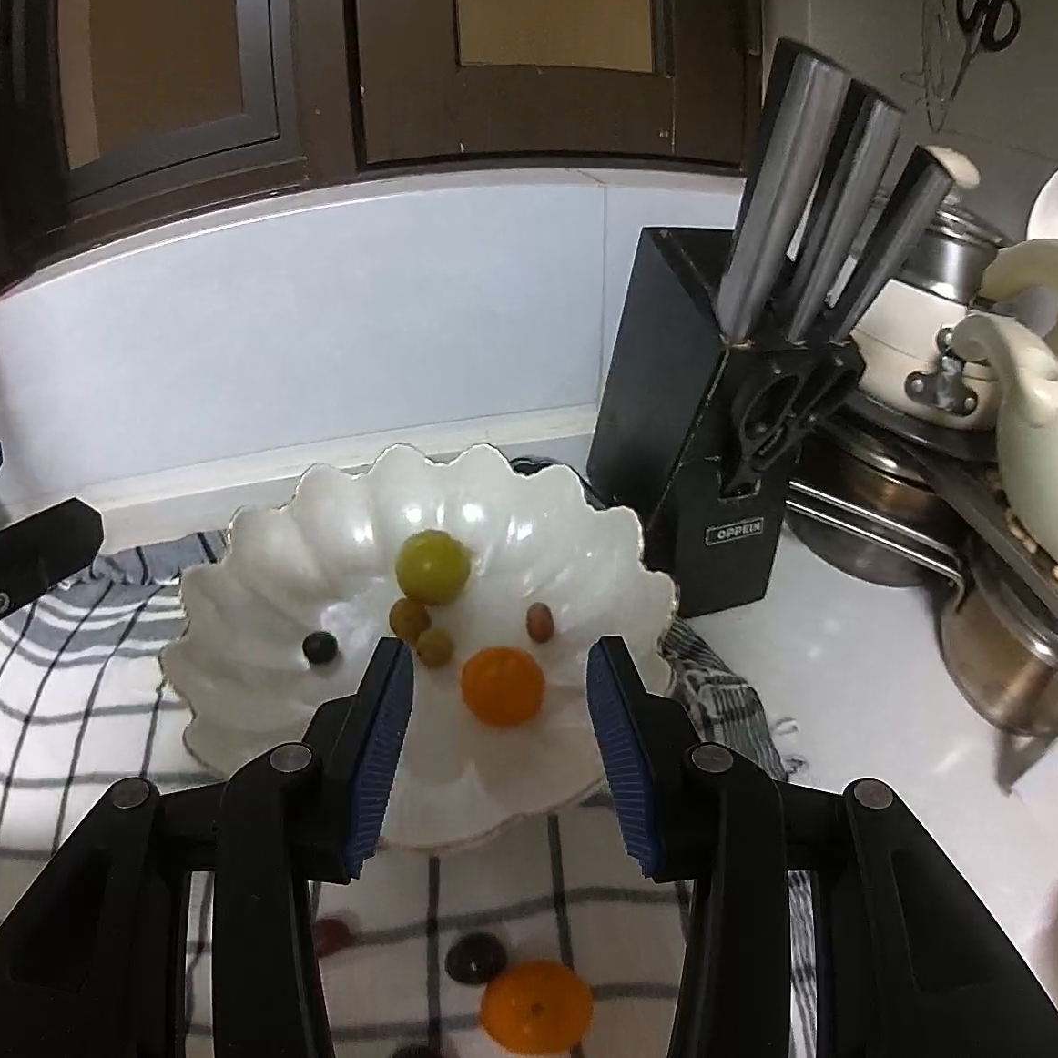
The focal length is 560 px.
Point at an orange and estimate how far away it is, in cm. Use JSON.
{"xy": [503, 686], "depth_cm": 27.9}
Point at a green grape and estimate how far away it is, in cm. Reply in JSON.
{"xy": [433, 564], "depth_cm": 34.8}
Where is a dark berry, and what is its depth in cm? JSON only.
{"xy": [320, 649], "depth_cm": 32.4}
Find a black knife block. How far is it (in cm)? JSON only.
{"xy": [711, 458], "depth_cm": 29.6}
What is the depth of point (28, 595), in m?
0.094
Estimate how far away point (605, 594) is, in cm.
32.8
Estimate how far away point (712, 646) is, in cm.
33.6
